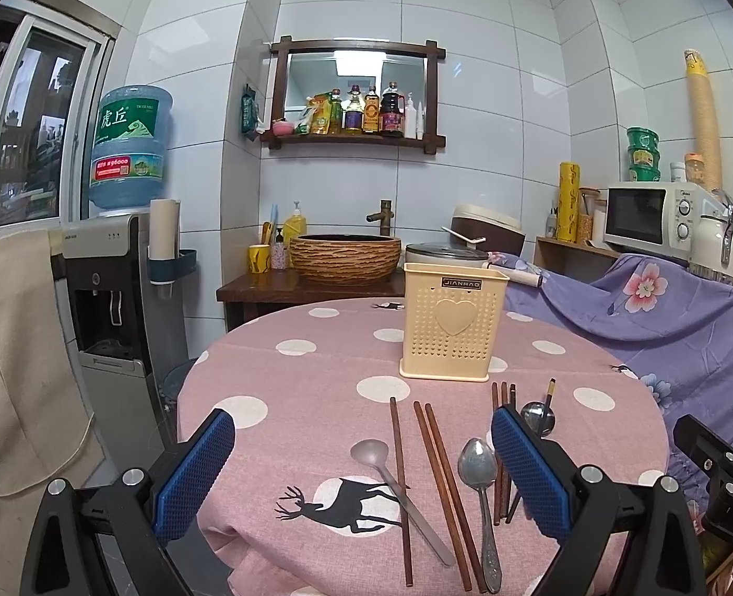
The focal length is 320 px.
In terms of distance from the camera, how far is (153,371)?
0.791 meters

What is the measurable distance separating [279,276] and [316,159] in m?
0.548

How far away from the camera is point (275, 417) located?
0.338 m

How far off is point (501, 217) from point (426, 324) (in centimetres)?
94.3

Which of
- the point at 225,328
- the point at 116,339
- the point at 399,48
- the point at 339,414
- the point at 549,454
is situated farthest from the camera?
the point at 399,48

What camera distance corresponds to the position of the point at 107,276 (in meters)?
0.675

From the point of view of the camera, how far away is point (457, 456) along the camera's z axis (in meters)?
0.284

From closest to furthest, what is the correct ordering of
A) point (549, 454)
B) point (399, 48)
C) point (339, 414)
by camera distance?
point (549, 454), point (339, 414), point (399, 48)

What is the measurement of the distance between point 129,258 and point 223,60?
72.6 centimetres

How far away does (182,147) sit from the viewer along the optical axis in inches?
33.83

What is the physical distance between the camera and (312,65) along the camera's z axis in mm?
1176

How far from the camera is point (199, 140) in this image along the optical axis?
0.858 m

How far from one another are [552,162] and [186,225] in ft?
5.270

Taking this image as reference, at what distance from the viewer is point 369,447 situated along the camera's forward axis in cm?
29.6

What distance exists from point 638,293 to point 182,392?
109.8cm

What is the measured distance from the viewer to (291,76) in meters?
1.188

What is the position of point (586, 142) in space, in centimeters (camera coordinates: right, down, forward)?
(104.0, -75.7, 112.9)

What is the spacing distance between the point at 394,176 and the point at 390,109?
11.57 inches

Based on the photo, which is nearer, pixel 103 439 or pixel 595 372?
pixel 595 372

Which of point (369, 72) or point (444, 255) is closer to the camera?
point (444, 255)

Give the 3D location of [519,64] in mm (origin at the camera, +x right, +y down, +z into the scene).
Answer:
(762, -1182, 1149)

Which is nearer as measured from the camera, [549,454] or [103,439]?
[549,454]

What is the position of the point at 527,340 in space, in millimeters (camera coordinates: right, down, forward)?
(330, 84, 594)
